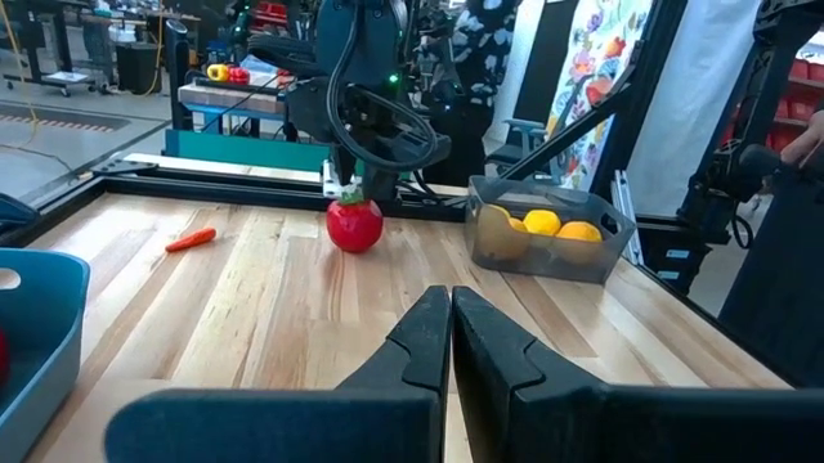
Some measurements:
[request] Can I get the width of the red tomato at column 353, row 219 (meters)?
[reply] 0.063 m.
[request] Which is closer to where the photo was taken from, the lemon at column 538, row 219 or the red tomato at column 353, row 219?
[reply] The red tomato.
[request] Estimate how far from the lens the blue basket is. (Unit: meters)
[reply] 0.263 m.
